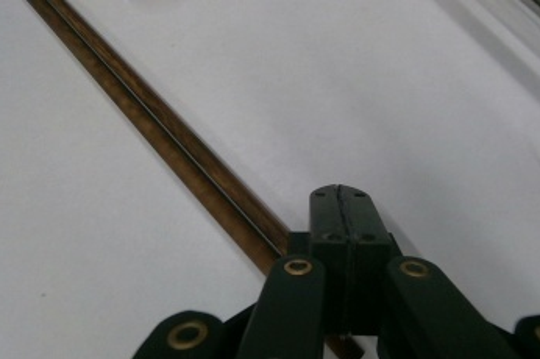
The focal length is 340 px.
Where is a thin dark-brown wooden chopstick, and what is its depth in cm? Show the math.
Position in the image: (245, 219)
Edge pixels: (146, 138), (174, 113)
Apparent size = sqrt((174 - 146)^2 + (138 - 113)^2) = 38 px
Actual size: about 1.4 cm
Depth = focal length * actual size / apparent size = 340 * 1.4 / 38 = 12.5 cm
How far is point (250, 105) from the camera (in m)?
0.129
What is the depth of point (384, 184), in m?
0.118
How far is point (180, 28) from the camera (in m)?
0.141
